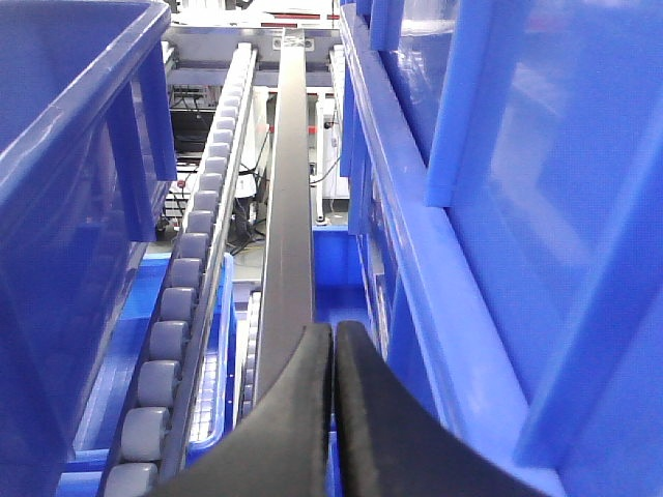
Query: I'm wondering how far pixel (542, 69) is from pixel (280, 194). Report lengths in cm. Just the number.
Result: 43.6
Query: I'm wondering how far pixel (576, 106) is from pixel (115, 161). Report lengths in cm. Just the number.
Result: 31.1
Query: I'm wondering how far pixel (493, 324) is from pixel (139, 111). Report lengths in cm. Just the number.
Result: 35.0
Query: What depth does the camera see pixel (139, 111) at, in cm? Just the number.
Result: 40.0
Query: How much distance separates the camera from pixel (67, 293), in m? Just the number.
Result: 0.273
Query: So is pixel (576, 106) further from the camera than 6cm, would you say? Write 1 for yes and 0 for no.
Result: 1
